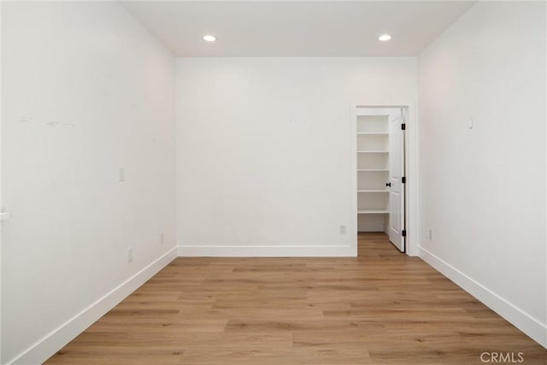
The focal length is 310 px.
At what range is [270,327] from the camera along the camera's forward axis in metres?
2.28

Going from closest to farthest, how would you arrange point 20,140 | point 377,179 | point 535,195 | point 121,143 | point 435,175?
point 20,140
point 535,195
point 121,143
point 435,175
point 377,179

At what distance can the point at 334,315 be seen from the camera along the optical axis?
2.45 metres

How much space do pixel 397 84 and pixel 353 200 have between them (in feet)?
5.47

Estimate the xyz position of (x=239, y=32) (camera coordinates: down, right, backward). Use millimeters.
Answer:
(-1646, -369, -3375)

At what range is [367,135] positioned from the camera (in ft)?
19.0

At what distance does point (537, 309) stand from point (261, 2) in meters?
3.21

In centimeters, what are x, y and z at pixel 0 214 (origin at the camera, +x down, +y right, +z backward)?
(16, -138, -156)

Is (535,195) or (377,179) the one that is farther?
(377,179)

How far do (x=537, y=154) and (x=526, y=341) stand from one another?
4.16 ft

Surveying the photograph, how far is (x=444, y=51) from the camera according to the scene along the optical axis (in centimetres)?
340

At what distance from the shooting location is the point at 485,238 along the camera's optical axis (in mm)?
2689

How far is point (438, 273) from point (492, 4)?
2648 mm

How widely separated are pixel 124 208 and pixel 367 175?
4355 mm

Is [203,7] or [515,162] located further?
[203,7]

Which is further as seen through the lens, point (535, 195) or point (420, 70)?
point (420, 70)

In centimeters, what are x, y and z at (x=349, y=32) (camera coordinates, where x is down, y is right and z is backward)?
(-165, 84, -338)

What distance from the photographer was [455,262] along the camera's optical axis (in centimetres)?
319

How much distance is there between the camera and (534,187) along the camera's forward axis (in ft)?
6.98

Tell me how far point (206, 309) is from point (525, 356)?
2.23 meters

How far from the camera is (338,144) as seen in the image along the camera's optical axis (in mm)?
4156

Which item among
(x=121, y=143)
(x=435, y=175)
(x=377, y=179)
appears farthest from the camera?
(x=377, y=179)

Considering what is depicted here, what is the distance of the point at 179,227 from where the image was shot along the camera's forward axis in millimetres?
4227
